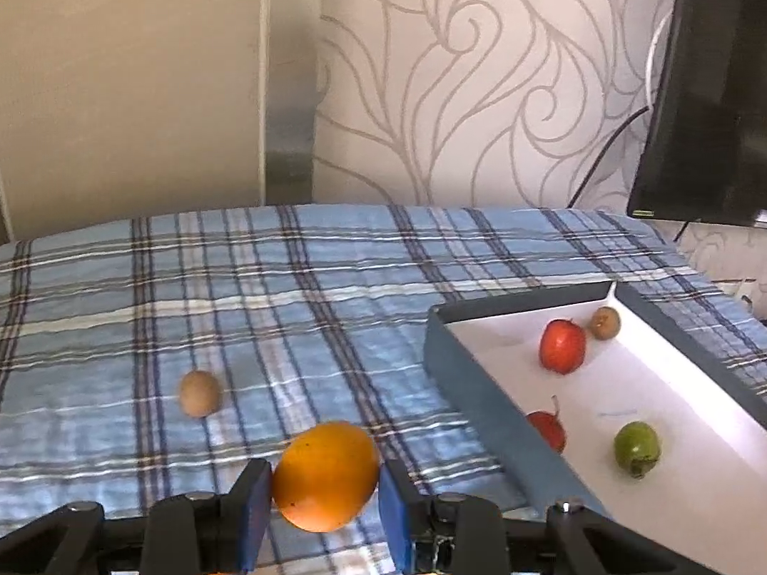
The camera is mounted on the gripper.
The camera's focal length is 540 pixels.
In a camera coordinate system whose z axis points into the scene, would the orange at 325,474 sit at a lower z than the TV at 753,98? Yes
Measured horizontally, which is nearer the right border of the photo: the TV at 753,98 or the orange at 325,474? The TV
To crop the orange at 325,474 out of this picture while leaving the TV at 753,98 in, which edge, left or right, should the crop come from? Left
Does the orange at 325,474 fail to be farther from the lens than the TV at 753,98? Yes
